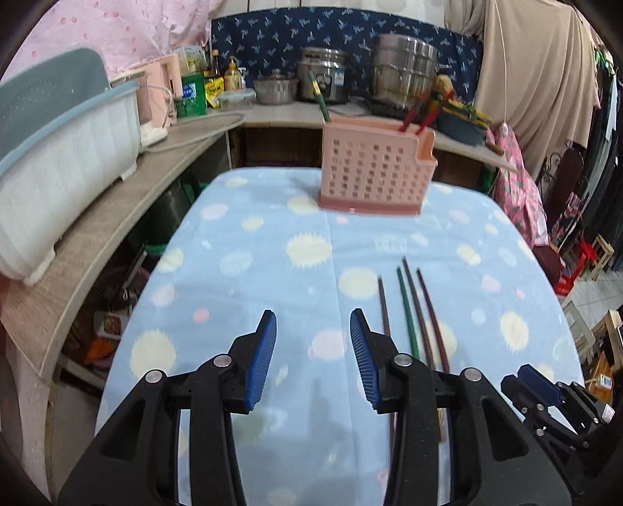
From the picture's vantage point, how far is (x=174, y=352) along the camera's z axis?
0.21 m

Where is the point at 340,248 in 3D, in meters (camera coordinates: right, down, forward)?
(0.038, -0.005, 0.327)

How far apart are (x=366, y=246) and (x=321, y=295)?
0.347ft

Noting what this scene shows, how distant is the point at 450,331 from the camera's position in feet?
0.79

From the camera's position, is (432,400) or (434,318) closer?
(432,400)

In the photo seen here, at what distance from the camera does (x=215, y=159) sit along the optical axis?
2.346 ft

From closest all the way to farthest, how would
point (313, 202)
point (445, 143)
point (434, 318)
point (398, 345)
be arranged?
point (398, 345), point (434, 318), point (313, 202), point (445, 143)

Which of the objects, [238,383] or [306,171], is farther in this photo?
[306,171]

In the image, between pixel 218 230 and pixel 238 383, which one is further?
pixel 218 230

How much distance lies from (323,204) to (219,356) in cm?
34.5

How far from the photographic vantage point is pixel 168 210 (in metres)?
0.56

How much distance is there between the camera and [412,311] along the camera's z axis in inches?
10.21

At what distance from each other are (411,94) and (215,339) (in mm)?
998

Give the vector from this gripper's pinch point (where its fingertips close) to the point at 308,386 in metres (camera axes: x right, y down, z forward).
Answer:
(-0.003, 0.091, 0.070)

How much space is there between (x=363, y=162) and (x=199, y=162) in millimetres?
606

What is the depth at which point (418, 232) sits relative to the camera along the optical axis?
1.191 ft

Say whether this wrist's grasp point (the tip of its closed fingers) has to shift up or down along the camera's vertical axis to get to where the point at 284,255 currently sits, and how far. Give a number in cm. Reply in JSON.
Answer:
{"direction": "up", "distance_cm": 3.1}

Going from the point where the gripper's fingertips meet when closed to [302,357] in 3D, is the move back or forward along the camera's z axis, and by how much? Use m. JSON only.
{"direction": "forward", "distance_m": 0.091}

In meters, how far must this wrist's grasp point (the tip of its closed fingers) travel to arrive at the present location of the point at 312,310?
0.13

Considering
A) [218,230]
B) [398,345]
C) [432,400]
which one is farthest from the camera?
[218,230]

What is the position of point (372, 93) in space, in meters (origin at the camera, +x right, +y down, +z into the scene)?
(0.250, -0.660, 0.815)

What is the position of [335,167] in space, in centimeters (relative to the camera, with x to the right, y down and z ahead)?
(3.5, -12.7, 34.5)

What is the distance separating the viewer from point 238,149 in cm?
82.6

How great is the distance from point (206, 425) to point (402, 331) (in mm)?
237

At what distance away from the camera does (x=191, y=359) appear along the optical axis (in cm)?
20.8

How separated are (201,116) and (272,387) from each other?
2.652 ft

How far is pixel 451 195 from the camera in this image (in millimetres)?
462
